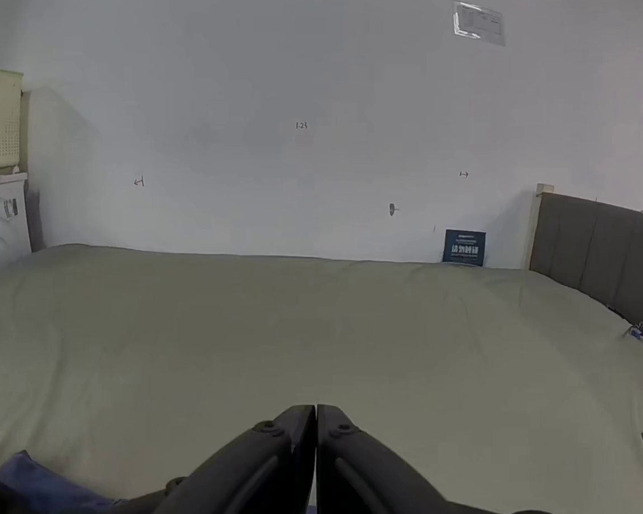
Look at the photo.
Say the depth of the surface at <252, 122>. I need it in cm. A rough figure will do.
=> 103 cm
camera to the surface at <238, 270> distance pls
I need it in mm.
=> 909 mm
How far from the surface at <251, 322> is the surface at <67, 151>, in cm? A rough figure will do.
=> 121 cm
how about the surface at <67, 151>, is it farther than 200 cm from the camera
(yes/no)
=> No
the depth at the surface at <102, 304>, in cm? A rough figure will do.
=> 61 cm
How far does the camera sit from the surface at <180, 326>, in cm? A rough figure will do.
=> 55 cm
